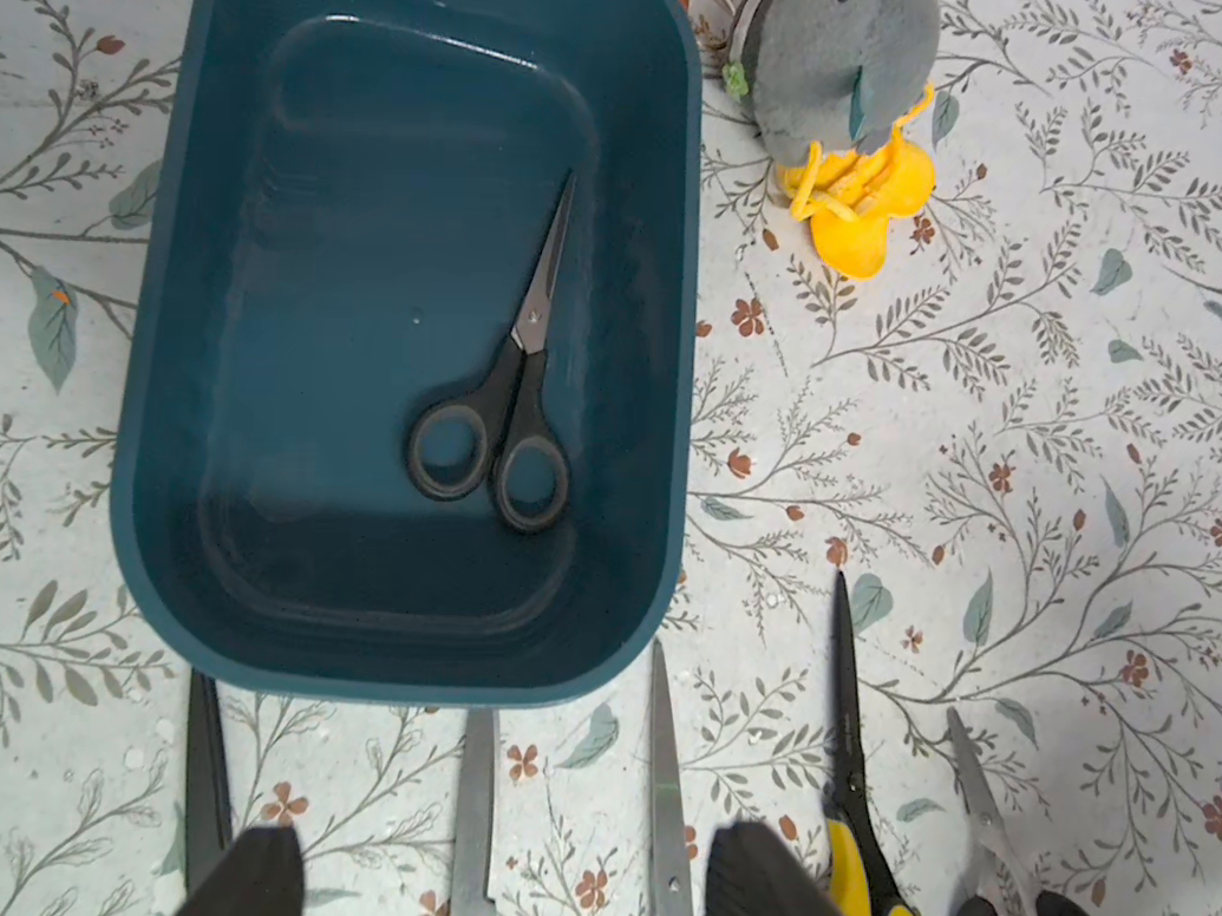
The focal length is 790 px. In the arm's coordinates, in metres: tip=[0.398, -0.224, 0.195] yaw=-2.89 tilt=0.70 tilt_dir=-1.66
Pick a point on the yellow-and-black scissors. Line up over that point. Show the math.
Yellow-and-black scissors: at (867, 892)
Going straight down, the gripper lands at: (408, 702)
Error right in the picture ~ 0.030 m
Error up in the picture ~ 0.001 m
Picture right, in the arm's axes = (cos(yaw), sin(yaw)) = (cos(-2.89), sin(-2.89)) = (-0.969, -0.249)
Picture up, in the arm's axes = (-sin(yaw), cos(yaw)) = (0.249, -0.969)
Move = error right * picture right + error up * picture up = 0.030 * (-0.969, -0.249) + 0.001 * (0.249, -0.969) = (-0.029, -0.008) m
Target = tip + move = (0.398, -0.224) + (-0.029, -0.008) = (0.369, -0.232) m
Length of the move = sqrt((-0.029)**2 + (-0.008)**2) = 0.030 m
Lined up before moving (within 0.02 m)? 0.030 >= 0.02, so no
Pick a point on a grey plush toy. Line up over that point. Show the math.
Grey plush toy: at (835, 32)
Going straight down, the gripper lands at: (408, 702)
Error right in the picture ~ 0.152 m
Error up in the picture ~ 0.217 m
Picture right, in the arm's axes = (cos(yaw), sin(yaw)) = (cos(-2.89), sin(-2.89)) = (-0.969, -0.249)
Picture up, in the arm's axes = (-sin(yaw), cos(yaw)) = (0.249, -0.969)
Move = error right * picture right + error up * picture up = 0.152 * (-0.969, -0.249) + 0.217 * (0.249, -0.969) = (-0.093, -0.248) m
Target = tip + move = (0.398, -0.224) + (-0.093, -0.248) = (0.305, -0.472) m
Length of the move = sqrt((-0.093)**2 + (-0.248)**2) = 0.265 m
Lined up before moving (within 0.02 m)? 0.265 >= 0.02, so no
